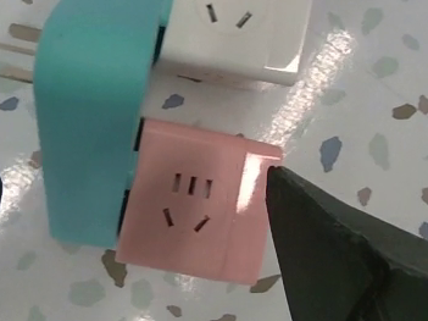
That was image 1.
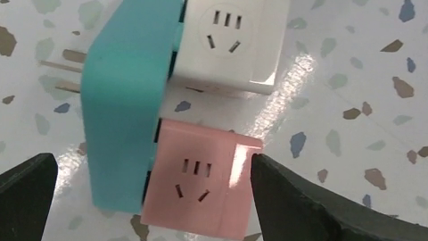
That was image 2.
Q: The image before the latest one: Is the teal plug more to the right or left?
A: left
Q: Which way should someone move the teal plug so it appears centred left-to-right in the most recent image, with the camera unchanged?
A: right
